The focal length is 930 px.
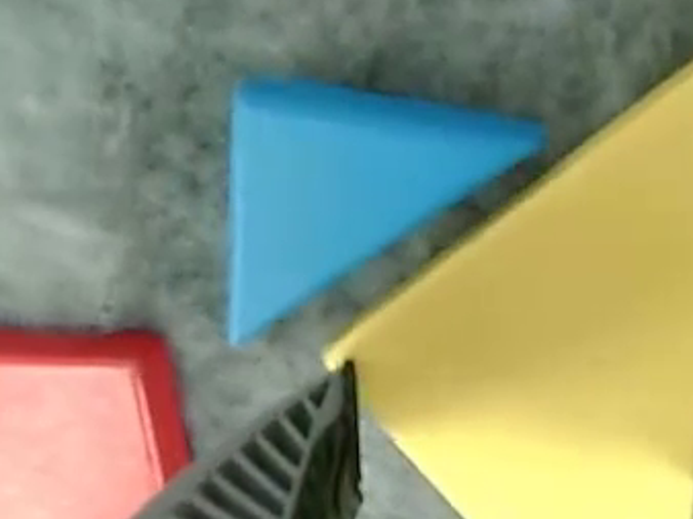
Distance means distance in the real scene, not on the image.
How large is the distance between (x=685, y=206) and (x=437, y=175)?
2.7cm

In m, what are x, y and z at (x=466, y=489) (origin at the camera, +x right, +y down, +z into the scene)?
(0.015, 0.029, 0.116)

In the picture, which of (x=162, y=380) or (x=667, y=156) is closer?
(x=667, y=156)

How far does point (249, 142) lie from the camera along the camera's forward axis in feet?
0.34

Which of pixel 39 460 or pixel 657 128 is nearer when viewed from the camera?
pixel 657 128

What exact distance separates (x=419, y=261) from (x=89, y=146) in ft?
0.14

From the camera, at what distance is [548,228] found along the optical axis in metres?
0.10

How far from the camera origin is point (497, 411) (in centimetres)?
11.1

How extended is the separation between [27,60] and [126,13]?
1.4 centimetres

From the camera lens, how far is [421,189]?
10.3 centimetres

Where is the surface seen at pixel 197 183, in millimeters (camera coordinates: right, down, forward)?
(-18, -9, 116)

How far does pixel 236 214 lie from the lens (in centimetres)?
10.9

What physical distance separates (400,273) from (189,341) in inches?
1.20

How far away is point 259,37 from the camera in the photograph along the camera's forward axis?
0.11 meters

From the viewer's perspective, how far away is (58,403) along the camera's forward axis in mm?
123

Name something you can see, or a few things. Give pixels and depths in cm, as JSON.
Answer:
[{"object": "yellow triangle", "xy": [595, 380], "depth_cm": 10.6}, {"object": "small blue triangle", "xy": [339, 185], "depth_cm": 10.4}]

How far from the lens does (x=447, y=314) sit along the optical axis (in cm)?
10.8
